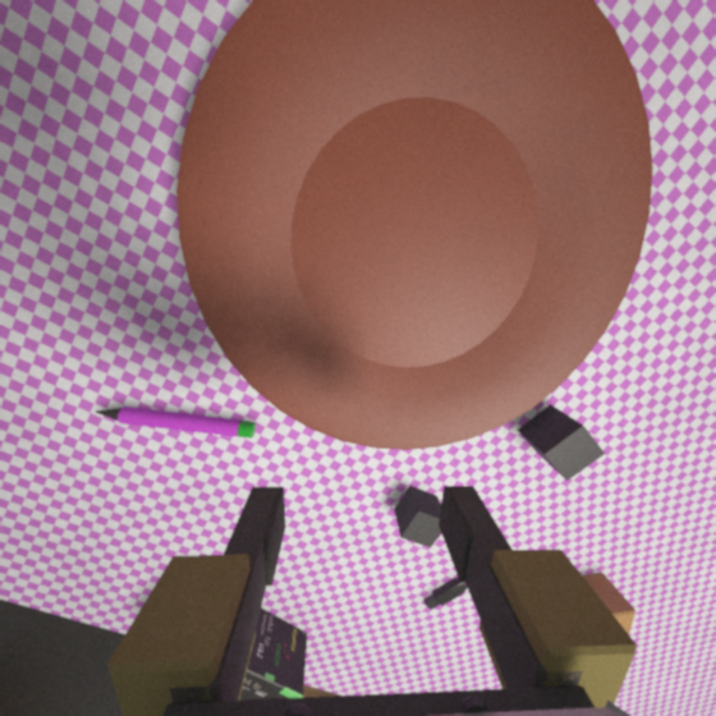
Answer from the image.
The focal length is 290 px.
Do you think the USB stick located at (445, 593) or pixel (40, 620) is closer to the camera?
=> The USB stick located at (445, 593)
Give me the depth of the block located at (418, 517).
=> 21.6 cm
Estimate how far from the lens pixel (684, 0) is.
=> 15.8 cm
